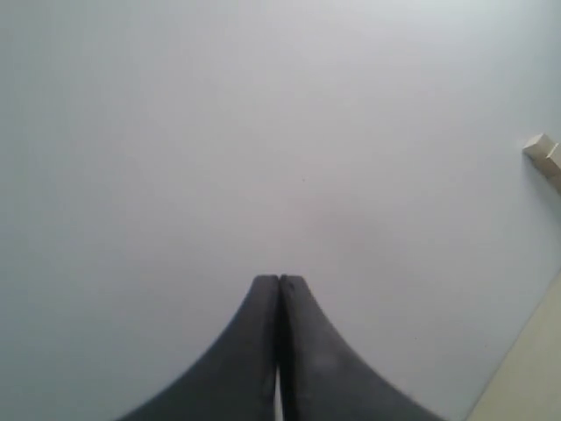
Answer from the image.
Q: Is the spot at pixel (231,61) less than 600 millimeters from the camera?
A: No
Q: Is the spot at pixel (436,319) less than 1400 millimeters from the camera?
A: Yes
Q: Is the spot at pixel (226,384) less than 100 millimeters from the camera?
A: Yes
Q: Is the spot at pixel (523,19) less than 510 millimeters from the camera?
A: No
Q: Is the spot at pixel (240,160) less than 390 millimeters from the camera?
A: No
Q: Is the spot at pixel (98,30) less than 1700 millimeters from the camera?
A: Yes
